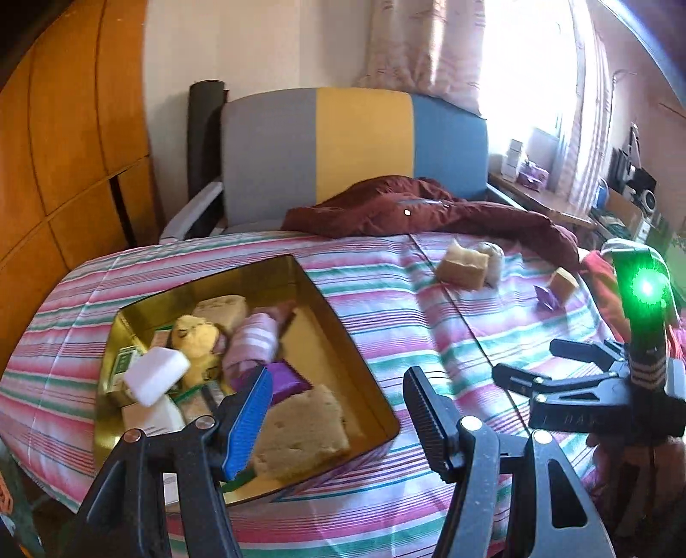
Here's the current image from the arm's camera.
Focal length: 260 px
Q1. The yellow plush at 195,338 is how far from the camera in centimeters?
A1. 22.9

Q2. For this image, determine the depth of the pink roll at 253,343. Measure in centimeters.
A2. 25.0

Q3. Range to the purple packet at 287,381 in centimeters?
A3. 23.1

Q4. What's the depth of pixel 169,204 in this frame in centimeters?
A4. 117.0

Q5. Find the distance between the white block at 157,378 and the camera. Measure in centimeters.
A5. 16.6

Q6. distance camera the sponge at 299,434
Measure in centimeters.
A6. 17.9

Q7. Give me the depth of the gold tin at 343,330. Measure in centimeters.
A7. 25.2

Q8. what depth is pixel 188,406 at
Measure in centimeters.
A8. 21.0

